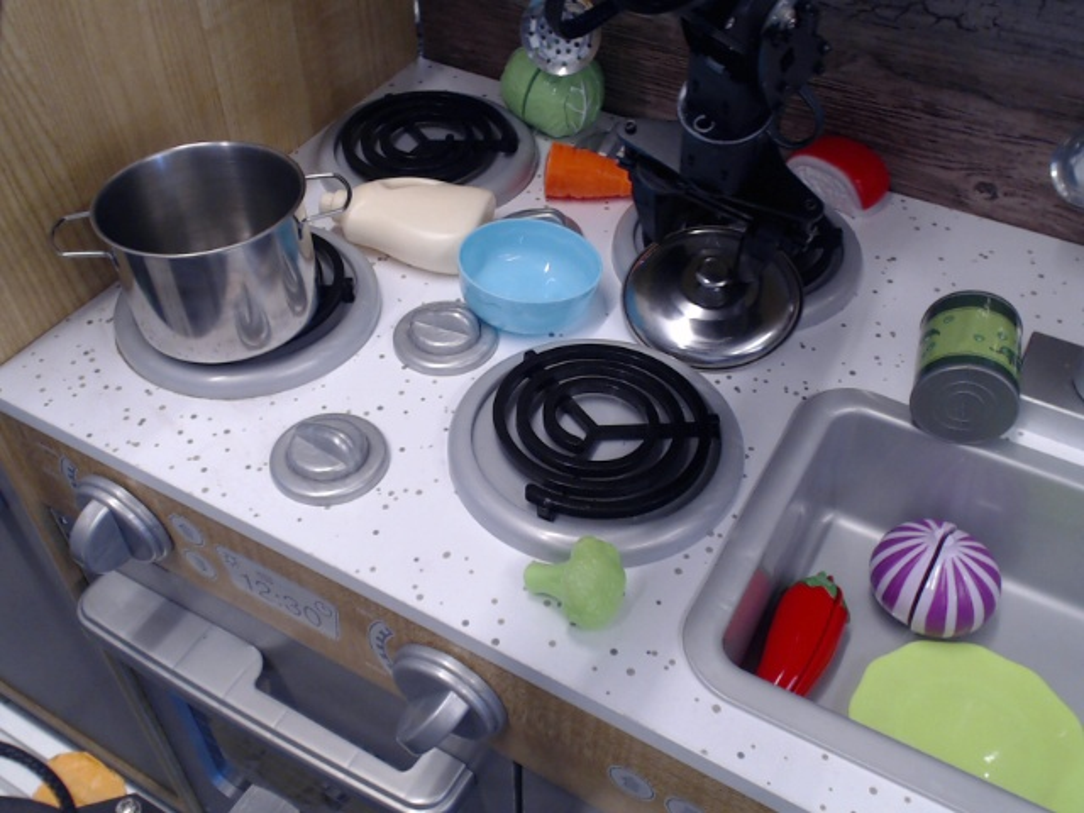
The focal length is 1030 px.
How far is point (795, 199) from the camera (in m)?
0.461
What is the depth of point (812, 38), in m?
0.390
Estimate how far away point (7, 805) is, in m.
0.259
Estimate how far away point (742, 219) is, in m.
0.488
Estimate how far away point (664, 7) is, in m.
0.304
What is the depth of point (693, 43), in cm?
40.1
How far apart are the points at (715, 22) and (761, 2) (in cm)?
1.9
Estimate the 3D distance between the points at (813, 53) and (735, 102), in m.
0.035
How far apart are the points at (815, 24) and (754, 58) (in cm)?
3.2
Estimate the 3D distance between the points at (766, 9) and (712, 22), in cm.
2.8
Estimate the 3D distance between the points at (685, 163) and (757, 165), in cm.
3.4
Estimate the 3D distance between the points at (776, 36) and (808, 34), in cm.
2.8
